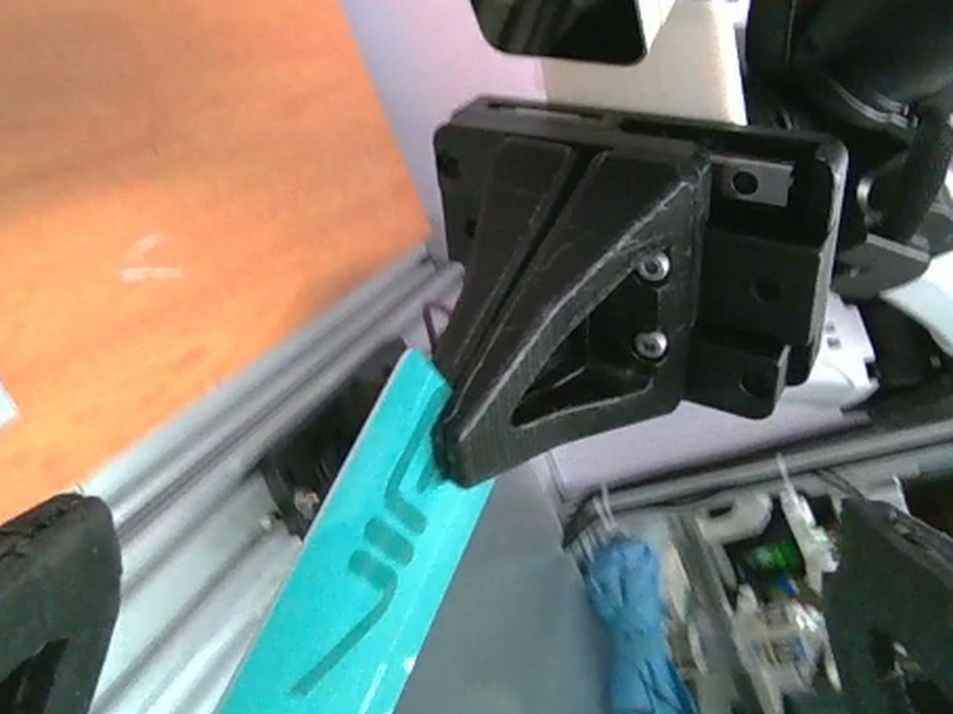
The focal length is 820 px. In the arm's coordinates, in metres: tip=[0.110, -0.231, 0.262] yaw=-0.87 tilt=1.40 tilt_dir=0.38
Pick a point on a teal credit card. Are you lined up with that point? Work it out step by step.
Teal credit card: pixel (319, 683)
Where the gripper would land if lowered vertically: left of the picture
Error right in the picture ≈ 0.030 m
Error up in the picture ≈ -0.003 m
Picture right, in the arm's axes = (cos(yaw), sin(yaw)) = (cos(-0.87), sin(-0.87)) = (0.645, -0.764)
Picture up, in the arm's axes = (-sin(yaw), cos(yaw)) = (0.764, 0.645)
Move = error right * picture right + error up * picture up = 0.030 * (0.645, -0.764) + (-0.003) * (0.764, 0.645) = (0.017, -0.025) m
New position = tip + move = (0.110, -0.231) + (0.017, -0.025) = (0.127, -0.256) m
Distance to move = sqrt(0.017^2 + (-0.025)^2) = 0.030 m
Lined up (within 0.02 m)? 0.030 >= 0.02, so no
